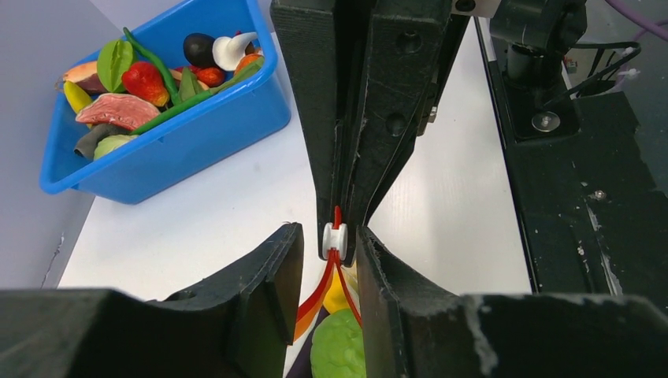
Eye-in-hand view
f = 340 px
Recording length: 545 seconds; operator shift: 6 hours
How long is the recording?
The recording is 545 seconds long.
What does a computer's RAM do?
It temporarily holds the data and programs that the computer is currently using.
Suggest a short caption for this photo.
Robot gripper near a bin of toy food
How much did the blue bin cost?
Can't tell from the photo
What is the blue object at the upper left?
A plastic bin
